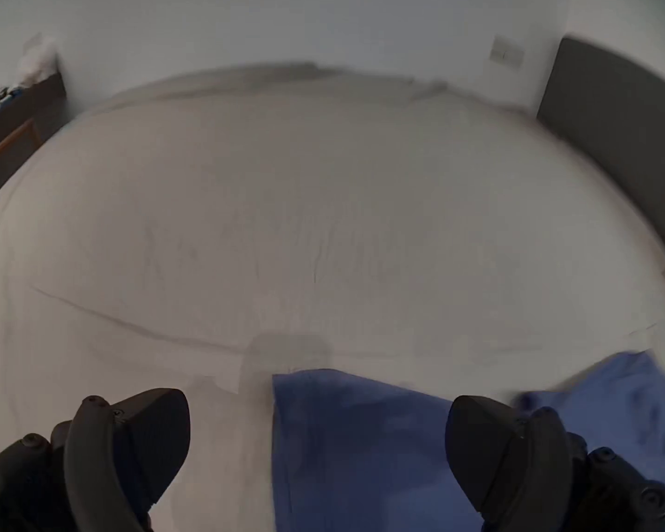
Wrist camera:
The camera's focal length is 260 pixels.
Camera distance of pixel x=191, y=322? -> 15.7 centimetres.
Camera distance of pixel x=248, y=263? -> 19.4 centimetres.
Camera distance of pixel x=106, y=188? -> 25.6 centimetres.
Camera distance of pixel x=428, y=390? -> 14.2 centimetres.
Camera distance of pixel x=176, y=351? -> 14.3 centimetres.
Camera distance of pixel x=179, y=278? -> 17.9 centimetres.
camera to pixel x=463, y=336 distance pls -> 16.8 centimetres.
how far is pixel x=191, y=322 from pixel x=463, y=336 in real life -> 18.8 centimetres.
